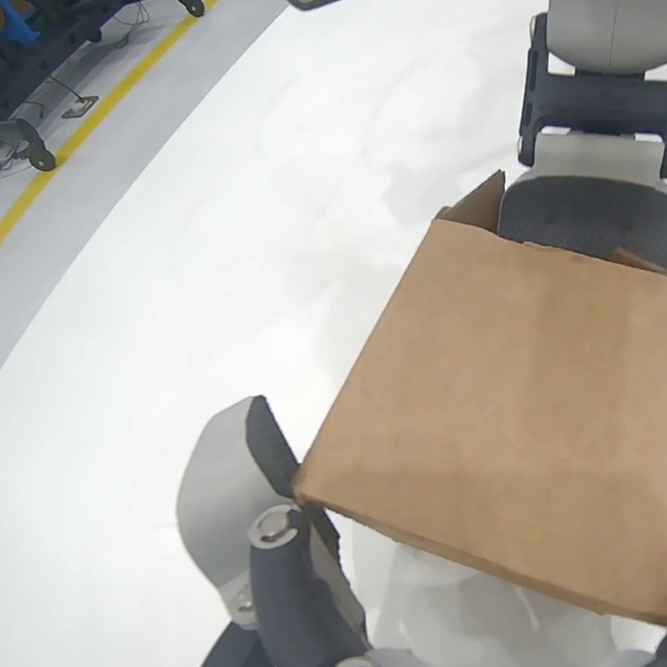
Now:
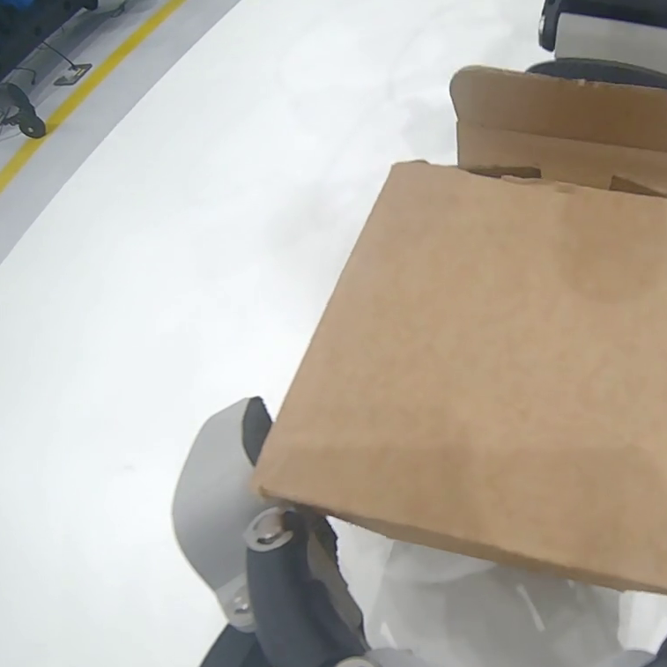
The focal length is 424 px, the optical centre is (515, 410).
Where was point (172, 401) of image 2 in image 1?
hidden
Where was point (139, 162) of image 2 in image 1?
[157, 217]
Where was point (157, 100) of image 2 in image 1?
[170, 154]
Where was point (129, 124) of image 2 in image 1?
[144, 179]
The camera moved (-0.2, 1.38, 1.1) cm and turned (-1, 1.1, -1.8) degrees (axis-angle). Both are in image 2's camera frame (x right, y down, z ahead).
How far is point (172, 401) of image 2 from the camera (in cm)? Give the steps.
In image 1: hidden, so can't triangulate
Estimated depth ≈ 16.7 cm
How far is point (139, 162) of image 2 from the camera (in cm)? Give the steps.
In image 1: (157, 217)
Lens distortion: too large to triangulate
Estimated depth ≈ 22.1 cm
